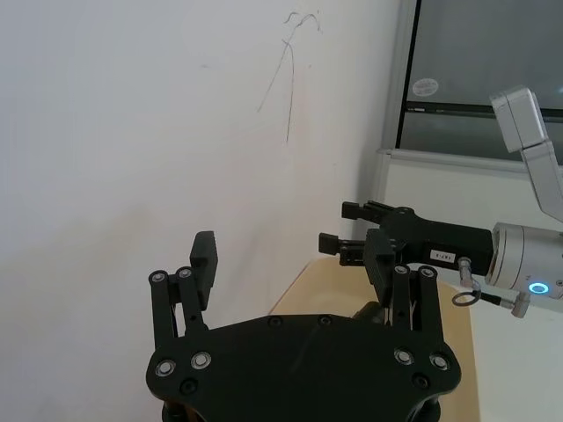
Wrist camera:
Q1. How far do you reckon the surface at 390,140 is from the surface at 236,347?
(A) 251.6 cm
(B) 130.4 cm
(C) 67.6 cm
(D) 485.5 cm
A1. B

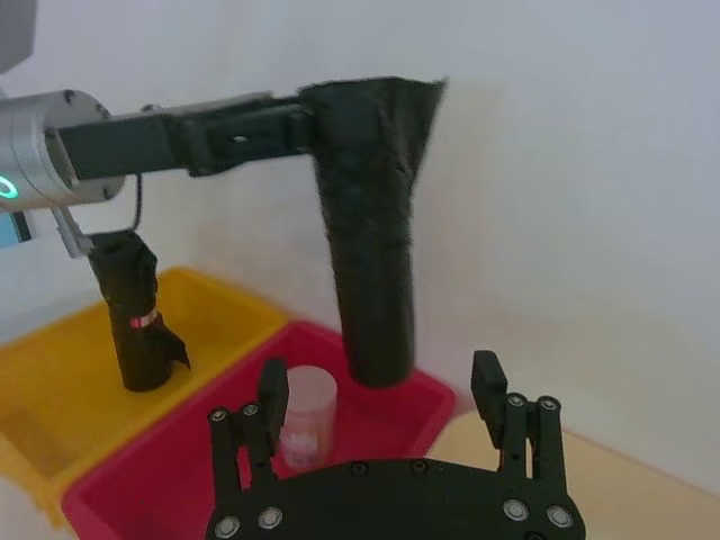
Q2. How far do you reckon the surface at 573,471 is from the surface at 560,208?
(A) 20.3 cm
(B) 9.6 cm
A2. A

